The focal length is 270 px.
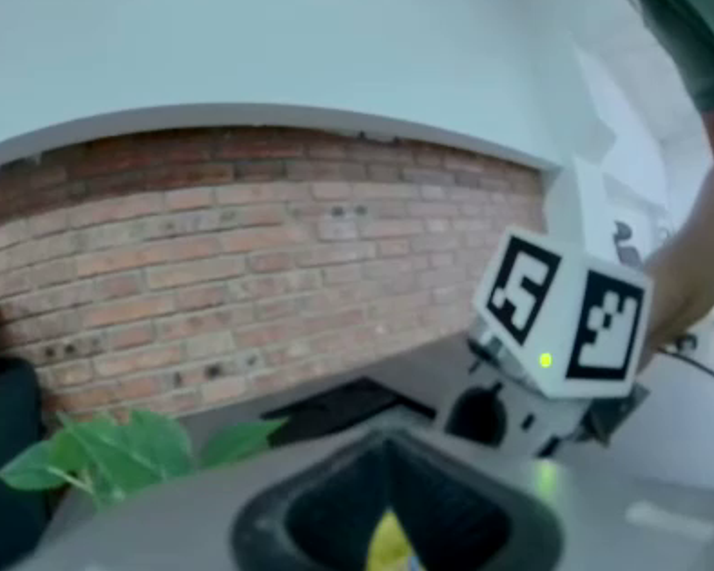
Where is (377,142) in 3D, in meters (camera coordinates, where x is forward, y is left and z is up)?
(0.773, -0.056, 0.435)

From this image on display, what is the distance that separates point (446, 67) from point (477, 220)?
541mm

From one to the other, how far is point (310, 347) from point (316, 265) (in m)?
0.21

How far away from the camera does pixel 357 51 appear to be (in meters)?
0.60

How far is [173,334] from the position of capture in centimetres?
57.0

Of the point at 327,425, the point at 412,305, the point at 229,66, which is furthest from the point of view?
the point at 412,305

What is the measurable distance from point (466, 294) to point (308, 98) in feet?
2.54

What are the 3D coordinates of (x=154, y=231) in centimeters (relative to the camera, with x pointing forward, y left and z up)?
(55.6, 46.2, 12.5)

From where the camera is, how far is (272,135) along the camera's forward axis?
25.72 inches

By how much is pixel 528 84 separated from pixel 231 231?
1332mm

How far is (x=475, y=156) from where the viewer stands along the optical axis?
0.94 metres

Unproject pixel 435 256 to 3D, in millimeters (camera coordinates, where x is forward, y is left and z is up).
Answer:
(865, -258, 97)

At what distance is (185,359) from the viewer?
58.0 centimetres

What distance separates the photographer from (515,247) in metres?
0.14

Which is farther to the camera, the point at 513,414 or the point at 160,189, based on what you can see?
the point at 160,189

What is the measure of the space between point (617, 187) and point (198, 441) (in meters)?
2.29

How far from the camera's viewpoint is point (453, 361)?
660 millimetres

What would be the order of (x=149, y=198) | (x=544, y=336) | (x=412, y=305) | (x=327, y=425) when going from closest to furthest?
(x=544, y=336) < (x=327, y=425) < (x=149, y=198) < (x=412, y=305)

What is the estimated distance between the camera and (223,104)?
487mm

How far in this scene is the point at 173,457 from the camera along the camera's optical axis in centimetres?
17.5

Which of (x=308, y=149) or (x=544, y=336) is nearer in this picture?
(x=544, y=336)

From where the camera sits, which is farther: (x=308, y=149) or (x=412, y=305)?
(x=412, y=305)

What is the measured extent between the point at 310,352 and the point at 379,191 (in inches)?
19.55
